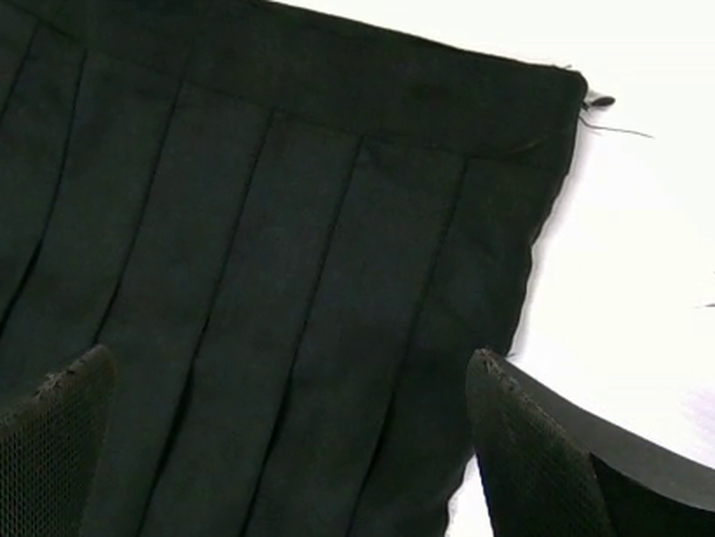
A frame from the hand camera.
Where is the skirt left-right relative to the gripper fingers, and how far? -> 12.2 cm to the left, more or less.
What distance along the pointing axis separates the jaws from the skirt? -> About 15.8 cm along the axis.
